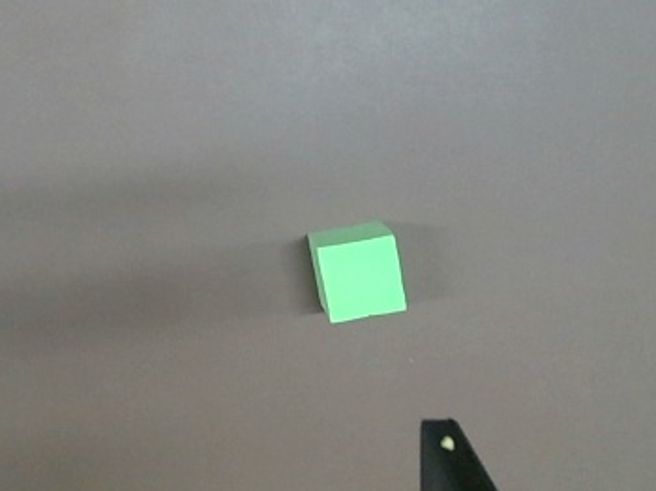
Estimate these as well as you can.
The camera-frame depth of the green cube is 54.4 cm.
